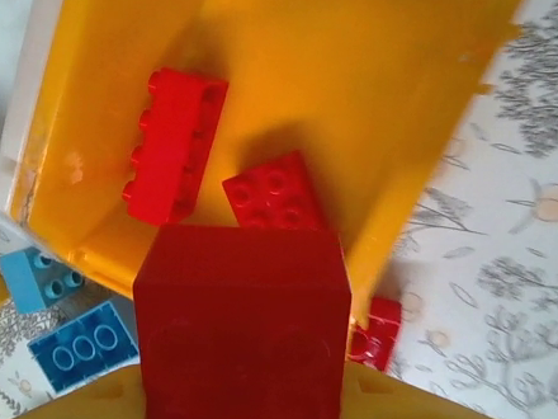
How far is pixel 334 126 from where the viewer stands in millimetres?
210

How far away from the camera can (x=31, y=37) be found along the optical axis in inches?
5.98

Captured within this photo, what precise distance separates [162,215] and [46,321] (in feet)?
0.422

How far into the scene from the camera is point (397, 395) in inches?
3.11

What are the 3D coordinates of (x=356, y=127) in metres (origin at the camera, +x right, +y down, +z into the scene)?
(0.032, -0.034, 0.209)

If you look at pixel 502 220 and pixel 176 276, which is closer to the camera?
pixel 176 276

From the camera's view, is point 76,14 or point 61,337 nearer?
point 76,14

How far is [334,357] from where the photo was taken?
2.99 inches

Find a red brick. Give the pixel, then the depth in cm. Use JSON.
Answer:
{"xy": [242, 354], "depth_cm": 7.6}

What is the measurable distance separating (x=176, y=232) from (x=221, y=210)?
14.3 cm

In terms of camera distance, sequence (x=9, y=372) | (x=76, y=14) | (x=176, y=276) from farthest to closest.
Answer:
(x=9, y=372)
(x=76, y=14)
(x=176, y=276)

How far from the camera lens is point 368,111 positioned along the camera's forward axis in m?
0.206

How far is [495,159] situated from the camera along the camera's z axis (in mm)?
201

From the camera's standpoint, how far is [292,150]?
0.216m

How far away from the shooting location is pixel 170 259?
0.259 ft

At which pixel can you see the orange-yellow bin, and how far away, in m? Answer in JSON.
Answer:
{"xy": [356, 50], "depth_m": 0.202}

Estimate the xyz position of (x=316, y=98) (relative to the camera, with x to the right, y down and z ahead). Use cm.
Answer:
(1.5, -4.7, 21.0)

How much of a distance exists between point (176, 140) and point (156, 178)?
0.061 feet

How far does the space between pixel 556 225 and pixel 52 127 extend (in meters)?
0.192
